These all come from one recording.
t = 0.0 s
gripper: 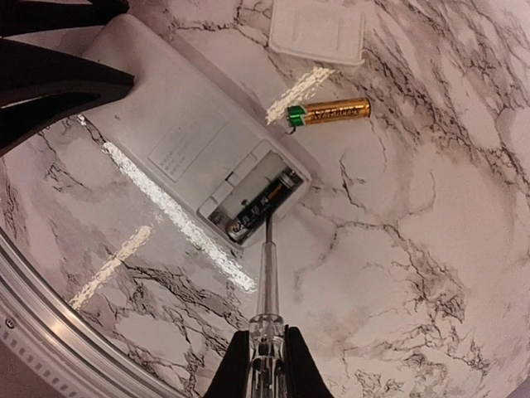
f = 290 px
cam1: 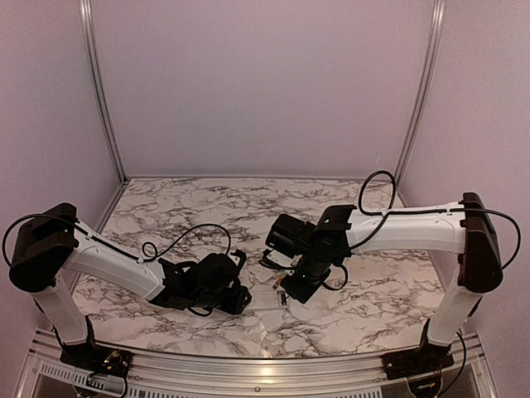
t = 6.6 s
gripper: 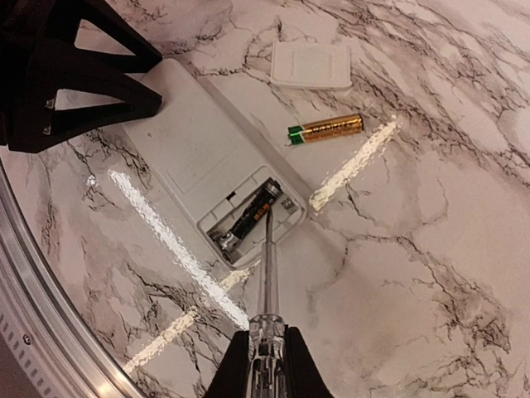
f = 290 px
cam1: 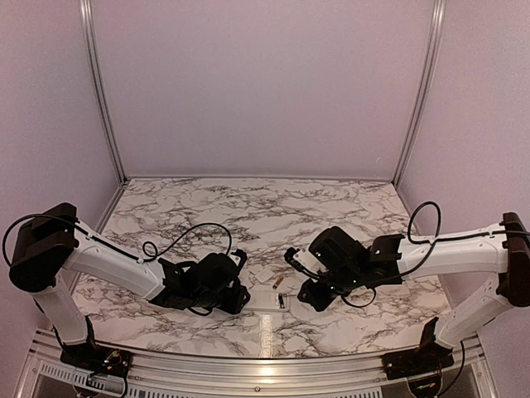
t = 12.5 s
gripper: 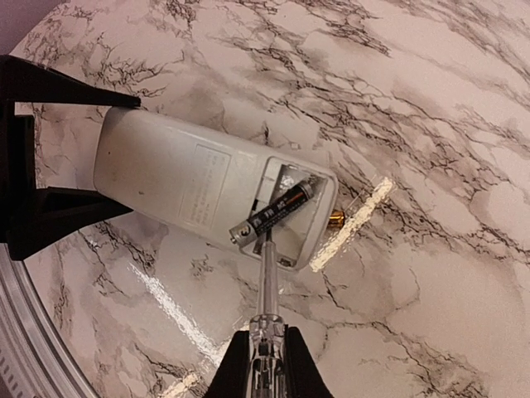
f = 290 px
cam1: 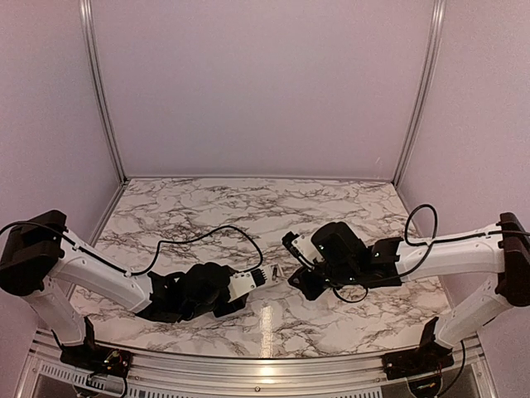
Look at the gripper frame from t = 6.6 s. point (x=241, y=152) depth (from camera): 5.8 in
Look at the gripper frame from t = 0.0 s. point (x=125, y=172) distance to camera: 5.7 in
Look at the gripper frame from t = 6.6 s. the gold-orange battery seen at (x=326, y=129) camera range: 5.9 in
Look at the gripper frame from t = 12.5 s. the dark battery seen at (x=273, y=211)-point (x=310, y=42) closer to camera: the dark battery seen at (x=273, y=211)
